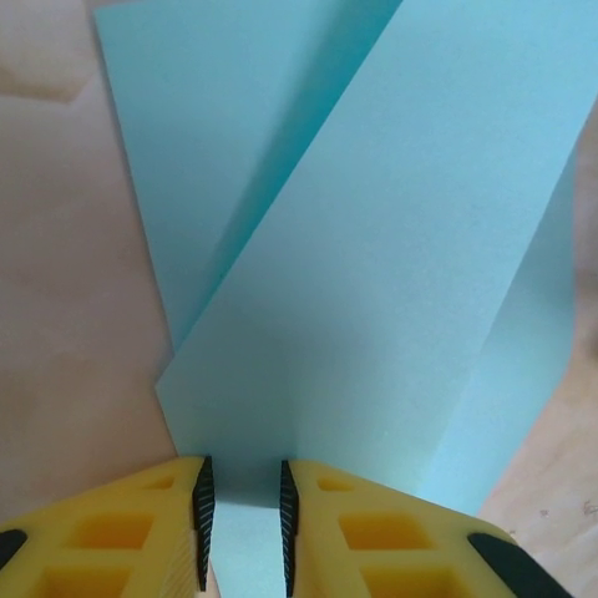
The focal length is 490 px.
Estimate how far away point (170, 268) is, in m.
0.079
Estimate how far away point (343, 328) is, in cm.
9.3
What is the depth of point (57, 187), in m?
0.069
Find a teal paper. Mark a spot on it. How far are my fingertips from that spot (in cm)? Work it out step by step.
Where the fingertips would meet: pixel (247, 482), depth ~ 9.4 cm
Teal paper: pixel (224, 86), depth ~ 7.3 cm
Ahead = object depth - fingertip depth = 7.3 - 9.4 = -2.1 cm
Right of the fingertips ~ -0.4 cm
Down from the fingertips ~ -6.7 cm
Distance = sqrt(ahead**2 + right**2 + down**2) = sqrt((-2.1)**2 + (-0.4)**2 + (-6.7)**2) = 7.0 cm
